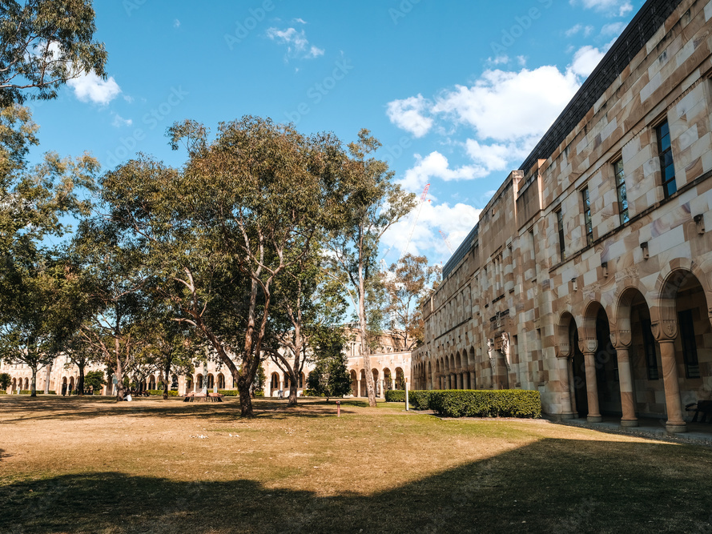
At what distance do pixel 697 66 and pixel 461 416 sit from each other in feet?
53.6

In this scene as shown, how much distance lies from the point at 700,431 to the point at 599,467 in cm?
671

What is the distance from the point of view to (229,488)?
7653 mm

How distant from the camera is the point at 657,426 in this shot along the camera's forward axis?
605 inches

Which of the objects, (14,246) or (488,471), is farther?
(14,246)

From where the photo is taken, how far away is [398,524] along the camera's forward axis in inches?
223

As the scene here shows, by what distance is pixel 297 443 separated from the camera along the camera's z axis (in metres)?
13.6

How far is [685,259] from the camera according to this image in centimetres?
1251

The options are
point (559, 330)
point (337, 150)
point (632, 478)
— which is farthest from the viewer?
point (337, 150)

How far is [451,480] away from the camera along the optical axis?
819cm

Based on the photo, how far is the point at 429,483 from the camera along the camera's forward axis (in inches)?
315

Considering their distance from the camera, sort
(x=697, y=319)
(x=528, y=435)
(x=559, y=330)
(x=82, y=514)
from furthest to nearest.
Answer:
(x=559, y=330) > (x=697, y=319) > (x=528, y=435) > (x=82, y=514)

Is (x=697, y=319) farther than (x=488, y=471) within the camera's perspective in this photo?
Yes

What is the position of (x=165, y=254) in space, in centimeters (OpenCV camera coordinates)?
(-862, -55, 2156)

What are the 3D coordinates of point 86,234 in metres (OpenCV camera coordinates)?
(-14.44, -1.72, 25.56)

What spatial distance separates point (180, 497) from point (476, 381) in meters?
29.4

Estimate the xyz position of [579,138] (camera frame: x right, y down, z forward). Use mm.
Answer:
(8710, -5033, 18740)

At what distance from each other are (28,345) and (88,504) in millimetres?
48957

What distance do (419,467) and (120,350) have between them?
45.5 m

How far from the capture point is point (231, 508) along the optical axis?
6417 mm

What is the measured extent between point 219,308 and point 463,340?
1929 cm

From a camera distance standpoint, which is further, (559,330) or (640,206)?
(559,330)

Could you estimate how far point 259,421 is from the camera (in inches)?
843
